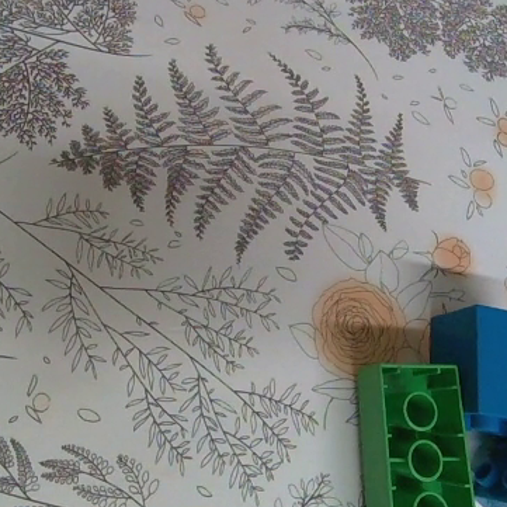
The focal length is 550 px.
To line up the gripper with the blue brick at (486, 364), which way, right or left, should the gripper be moved in the camera's view?
right

Which side of the green brick at (416, 457) is its near side to the gripper, right or left, as the camera sees it?
left

Which way, left or right, is the correct direction to pan the camera to centre the green brick at (416, 457)?
right

